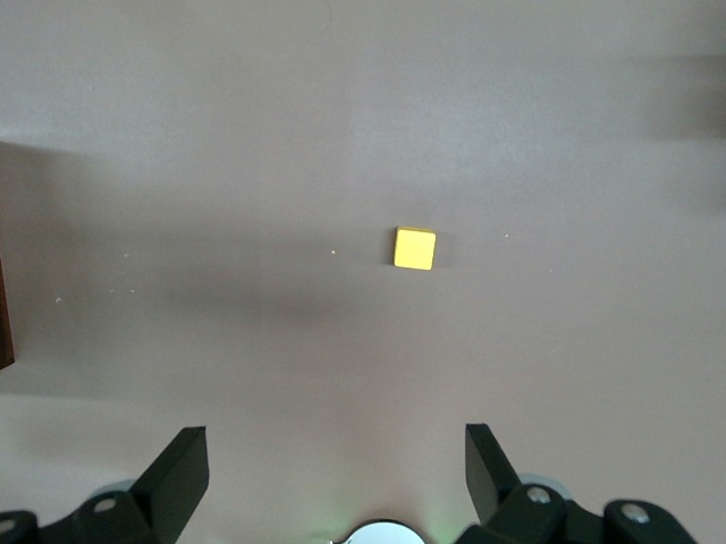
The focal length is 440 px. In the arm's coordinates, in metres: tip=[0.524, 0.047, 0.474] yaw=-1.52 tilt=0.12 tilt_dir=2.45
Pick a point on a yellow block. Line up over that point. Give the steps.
Yellow block: pixel (414, 243)
Spot straight below the gripper: (380, 249)
Gap right in the image ≈ 0.046 m
Gap up in the image ≈ 0.014 m
Image right, in the arm's axes = (cos(yaw), sin(yaw)) = (cos(-1.52), sin(-1.52)) = (0.051, -0.999)
Image up, in the arm's axes = (-sin(yaw), cos(yaw)) = (0.999, 0.051)
Move = gap right * image right + gap up * image up = 0.046 * (0.051, -0.999) + 0.014 * (0.999, 0.051) = (0.016, -0.045) m
New position = tip + move = (0.524, 0.047) + (0.016, -0.045) = (0.540, 0.002) m
Length of the move = sqrt(0.016^2 + (-0.045)^2) = 0.048 m
Already lined up (within 0.02 m)? 0.048 >= 0.02, so no
